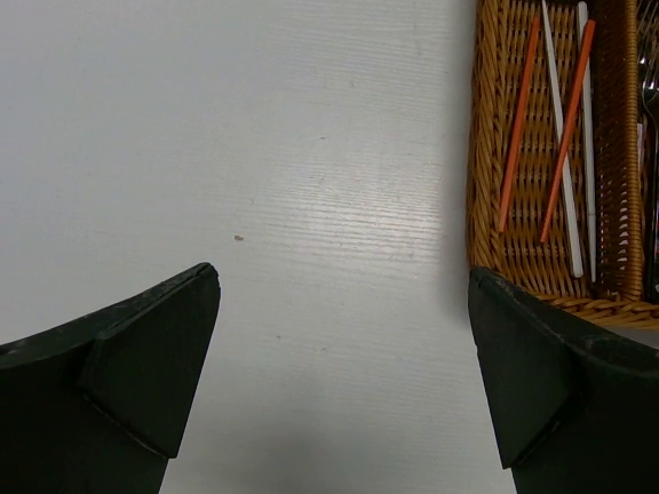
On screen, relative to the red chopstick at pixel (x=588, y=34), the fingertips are lower.
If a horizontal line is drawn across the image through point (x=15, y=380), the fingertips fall above it.
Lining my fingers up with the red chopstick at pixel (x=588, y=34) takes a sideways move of 19.0 centimetres to the right.
